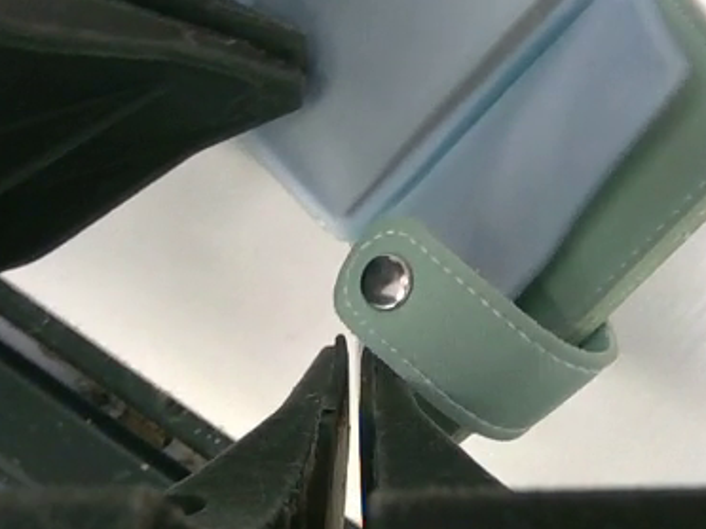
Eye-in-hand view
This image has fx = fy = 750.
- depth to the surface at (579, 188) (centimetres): 15.8
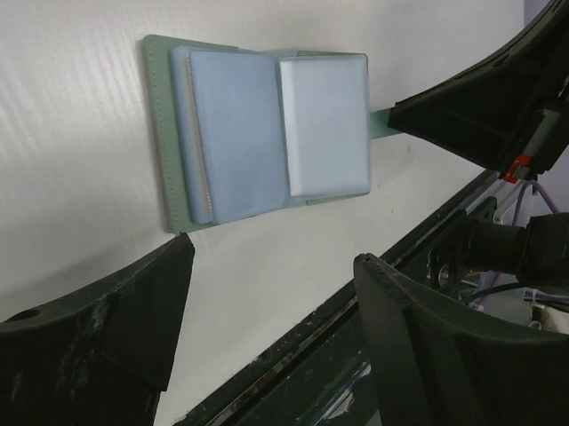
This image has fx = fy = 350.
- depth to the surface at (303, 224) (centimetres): 26.4
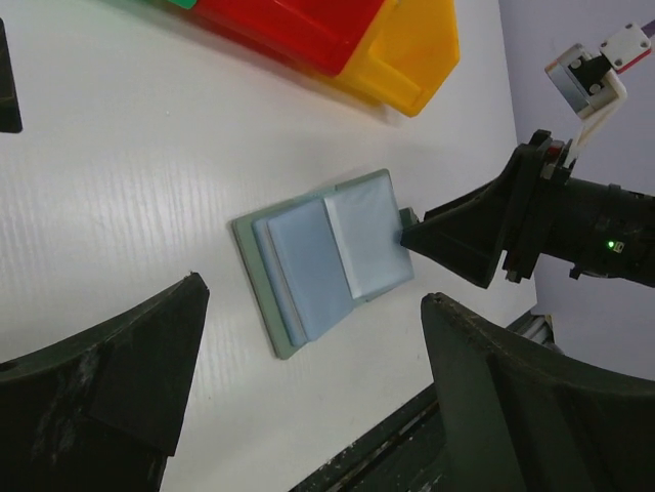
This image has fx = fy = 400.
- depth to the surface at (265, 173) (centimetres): 28.8
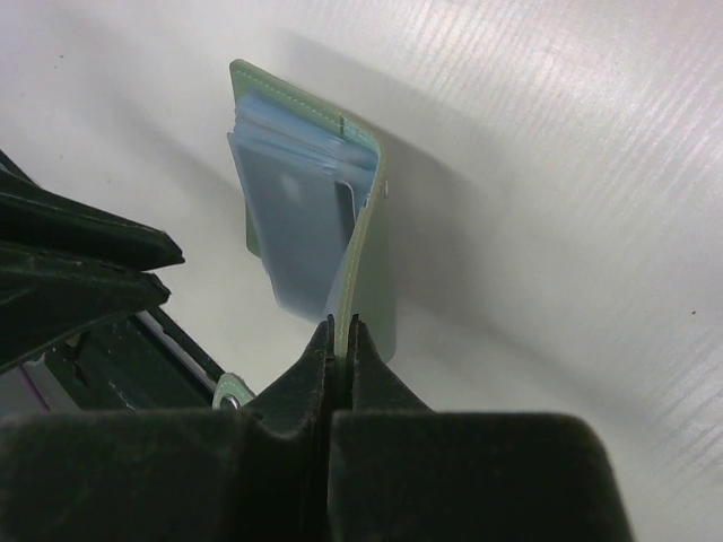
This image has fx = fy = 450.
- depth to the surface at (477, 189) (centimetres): 17.7
